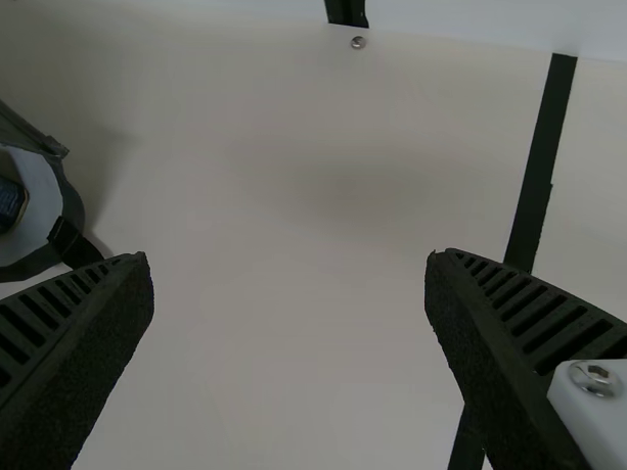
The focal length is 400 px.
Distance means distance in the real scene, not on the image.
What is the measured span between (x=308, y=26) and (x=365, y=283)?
0.832 ft

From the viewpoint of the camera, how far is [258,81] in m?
0.369

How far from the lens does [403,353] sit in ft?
0.876

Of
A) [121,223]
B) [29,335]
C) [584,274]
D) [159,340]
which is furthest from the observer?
[121,223]

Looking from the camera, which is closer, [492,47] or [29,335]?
[29,335]

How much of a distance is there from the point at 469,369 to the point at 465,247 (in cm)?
21.3

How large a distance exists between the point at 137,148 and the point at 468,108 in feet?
0.955

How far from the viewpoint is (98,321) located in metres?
0.085

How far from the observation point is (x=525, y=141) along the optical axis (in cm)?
29.9

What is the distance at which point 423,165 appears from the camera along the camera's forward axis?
0.309 meters

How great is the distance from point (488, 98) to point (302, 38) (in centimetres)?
17.8

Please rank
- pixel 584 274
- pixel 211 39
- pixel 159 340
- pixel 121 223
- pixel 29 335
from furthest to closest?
pixel 211 39, pixel 121 223, pixel 159 340, pixel 584 274, pixel 29 335

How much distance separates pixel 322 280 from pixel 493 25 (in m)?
0.244

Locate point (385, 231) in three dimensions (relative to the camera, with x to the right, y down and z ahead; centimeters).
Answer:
(5.3, -0.3, 29.8)

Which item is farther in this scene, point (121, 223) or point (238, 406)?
point (121, 223)

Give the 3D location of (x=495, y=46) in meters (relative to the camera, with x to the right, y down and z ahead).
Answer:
(0.152, -0.157, 0.331)

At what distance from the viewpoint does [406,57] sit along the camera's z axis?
1.132ft

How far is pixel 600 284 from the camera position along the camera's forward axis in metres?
0.257

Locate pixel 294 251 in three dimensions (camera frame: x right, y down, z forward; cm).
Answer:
(-1.5, 1.3, 30.6)

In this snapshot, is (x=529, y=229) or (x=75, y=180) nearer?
(x=529, y=229)

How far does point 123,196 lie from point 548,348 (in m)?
0.357

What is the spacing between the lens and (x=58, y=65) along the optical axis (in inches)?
16.87

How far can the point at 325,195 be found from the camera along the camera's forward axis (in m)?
0.317
